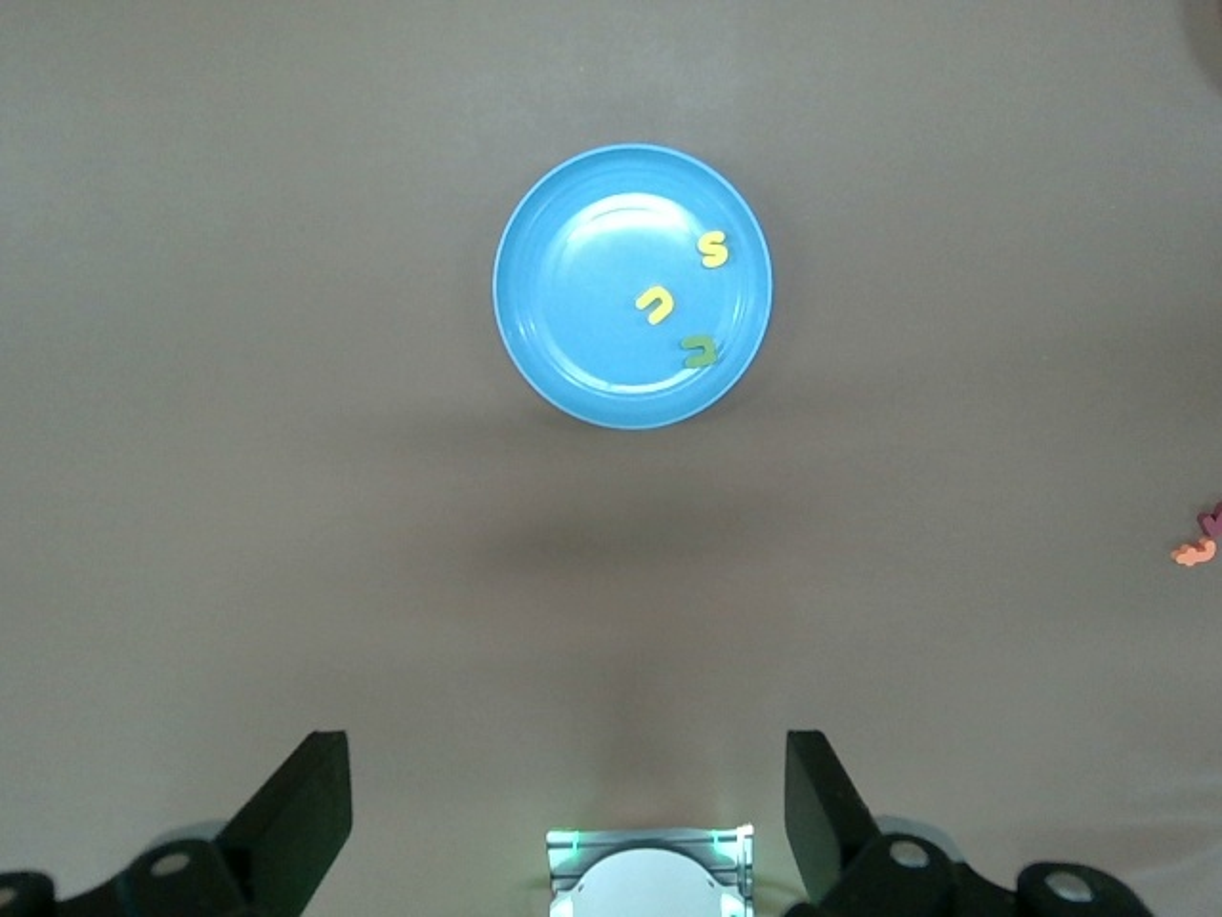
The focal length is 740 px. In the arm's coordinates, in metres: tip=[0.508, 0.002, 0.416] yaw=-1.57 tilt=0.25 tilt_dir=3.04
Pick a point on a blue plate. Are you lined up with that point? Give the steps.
Blue plate: pixel (634, 266)
Going straight down, the gripper lands at: (615, 369)
Gap right in the picture ≈ 0.015 m
Gap up in the picture ≈ 0.074 m
Picture right, in the arm's axes = (cos(yaw), sin(yaw)) = (cos(-1.57), sin(-1.57)) = (0.001, -1.000)
Picture up, in the arm's axes = (-sin(yaw), cos(yaw)) = (1.000, 0.001)
Move = gap right × picture right + gap up × picture up = 0.015 × (0.001, -1.000) + 0.074 × (1.000, 0.001) = (0.074, -0.015) m
New position = tip + move = (0.508, 0.002) + (0.074, -0.015) = (0.582, -0.013) m
Distance to move = √(0.074² + (-0.015)²) = 0.076 m
Lined up (within 0.02 m)? 0.076 ≥ 0.02, so no
